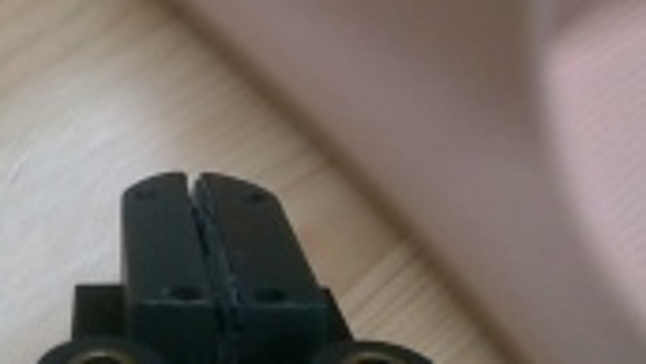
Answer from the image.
In this picture, how far from the camera is the pink slide sandal at (550, 88) in centimetres? A rough figure will do.

~14 centimeters

In this picture, how far from the camera is the surface at (291, 84) in centimetres? A rough figure will do.

~16 centimeters

In this picture, how far from the camera is the surface at (399, 223) in centimetres? A rough figure will do.

~17 centimeters

In this picture, how far from the camera is the surface at (84, 223) in centimetres? A rough figure will do.

~15 centimeters

In this picture, how far from the camera is the surface at (527, 54) in centimetres? A rough figure will do.

~14 centimeters

In this picture, how far from the camera is the surface at (362, 185) in centimetres? A rough figure will do.

~18 centimeters

How far does the camera sit from the surface at (441, 170) in centimetres? A rough figure will do.

~15 centimeters

How far is the surface at (373, 148) from me, looking through this camera in centimetres? A rough figure will do.

~16 centimeters

